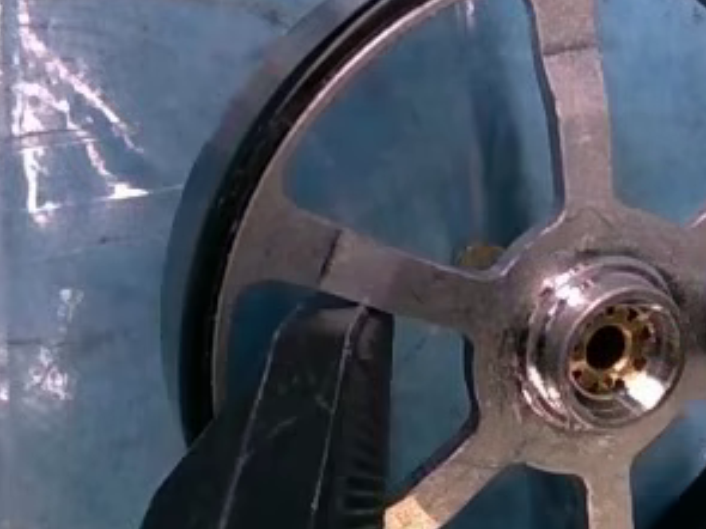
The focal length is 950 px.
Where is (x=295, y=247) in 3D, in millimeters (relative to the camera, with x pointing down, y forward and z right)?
(-2, 90, -5)

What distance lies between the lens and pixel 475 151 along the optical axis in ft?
0.403

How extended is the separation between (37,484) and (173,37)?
0.177 feet

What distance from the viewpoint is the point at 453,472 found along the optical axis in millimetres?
99

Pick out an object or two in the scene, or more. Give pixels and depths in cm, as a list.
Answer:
- spoked rotor (520,293): 9.5 cm

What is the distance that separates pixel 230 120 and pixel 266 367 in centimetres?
2.6

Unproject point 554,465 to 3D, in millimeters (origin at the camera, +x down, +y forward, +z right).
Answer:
(21, 100, 21)

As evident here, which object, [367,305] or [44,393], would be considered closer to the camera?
[367,305]

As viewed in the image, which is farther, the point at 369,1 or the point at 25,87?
the point at 25,87

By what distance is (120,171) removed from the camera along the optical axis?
0.112m

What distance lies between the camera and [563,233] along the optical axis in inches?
3.73

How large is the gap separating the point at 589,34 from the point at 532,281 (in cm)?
2.6

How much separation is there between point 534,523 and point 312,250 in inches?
1.97

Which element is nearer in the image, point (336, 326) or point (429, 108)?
point (336, 326)

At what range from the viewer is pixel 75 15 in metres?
0.111

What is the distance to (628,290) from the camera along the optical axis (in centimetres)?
9.3

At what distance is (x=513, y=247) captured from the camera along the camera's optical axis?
0.096 m

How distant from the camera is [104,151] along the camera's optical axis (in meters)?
0.112
